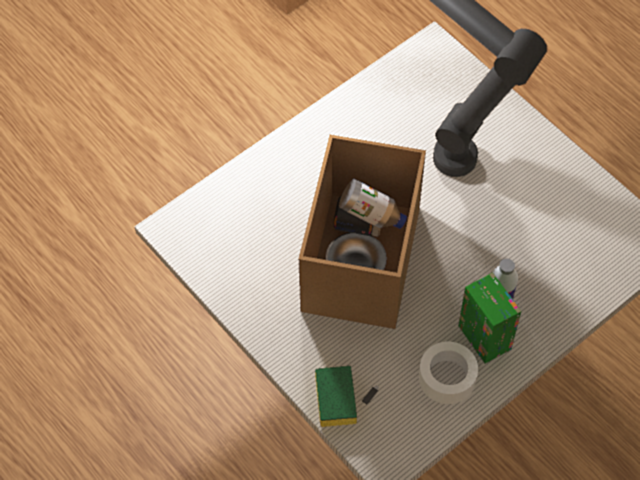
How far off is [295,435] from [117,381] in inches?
18.83

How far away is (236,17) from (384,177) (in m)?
1.38

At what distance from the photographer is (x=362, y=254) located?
284.2 centimetres

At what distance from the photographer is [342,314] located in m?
2.75

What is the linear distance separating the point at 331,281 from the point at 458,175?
0.47m

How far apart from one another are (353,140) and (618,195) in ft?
2.03

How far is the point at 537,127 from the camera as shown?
9.896 feet

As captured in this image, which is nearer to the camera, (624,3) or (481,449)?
(481,449)

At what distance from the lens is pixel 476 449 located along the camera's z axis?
332.5 cm

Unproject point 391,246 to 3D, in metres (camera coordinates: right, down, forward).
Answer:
(0.152, 0.014, 2.857)

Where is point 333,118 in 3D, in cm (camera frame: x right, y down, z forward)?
(3.0, -27.4, 303.2)

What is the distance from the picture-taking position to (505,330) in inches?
103.37

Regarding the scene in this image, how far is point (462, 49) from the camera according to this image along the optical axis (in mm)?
3131

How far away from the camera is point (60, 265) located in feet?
11.81

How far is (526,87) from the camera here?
12.779ft

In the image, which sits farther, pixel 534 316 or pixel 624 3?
pixel 624 3

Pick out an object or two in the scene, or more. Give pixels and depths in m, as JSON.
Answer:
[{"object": "bottle", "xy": [371, 206], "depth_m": 2.710}]

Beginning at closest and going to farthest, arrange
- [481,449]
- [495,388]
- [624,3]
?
[495,388], [481,449], [624,3]
